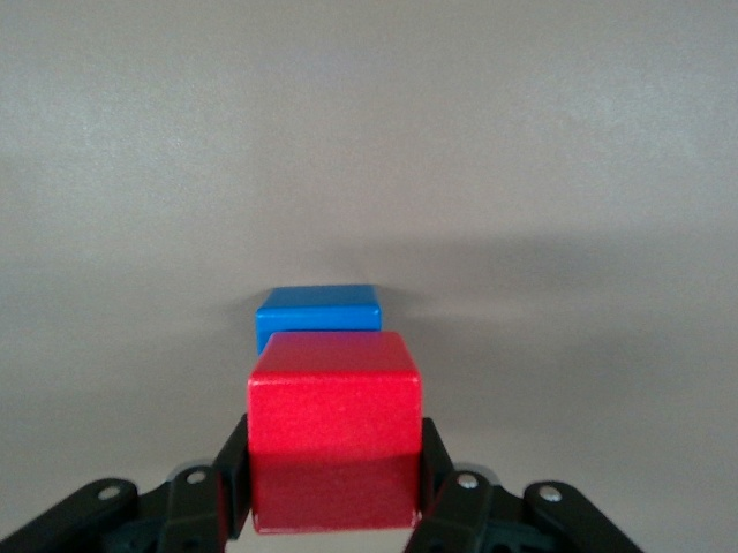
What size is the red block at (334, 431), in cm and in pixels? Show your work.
Real span ≈ 6.8 cm
Edge pixels: (334, 332), (334, 529)
Span in the image = 529 - 332 = 197 px
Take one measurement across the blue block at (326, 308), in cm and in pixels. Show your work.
Real span ≈ 5.0 cm
Edge pixels: (256, 323), (376, 299)
Span in the image = √((376 - 256)² + (323 - 299)²) = 122 px
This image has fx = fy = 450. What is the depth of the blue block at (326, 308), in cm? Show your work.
Distance from the camera = focal length · real span / span in the image = 450 · 5.0 / 122 = 18.4 cm
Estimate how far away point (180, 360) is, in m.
0.223
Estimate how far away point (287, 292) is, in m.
0.208
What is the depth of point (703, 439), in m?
0.247
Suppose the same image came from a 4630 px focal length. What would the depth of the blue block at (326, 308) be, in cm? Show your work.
Distance from the camera = focal length · real span / span in the image = 4630 · 5.0 / 122 = 189.8 cm
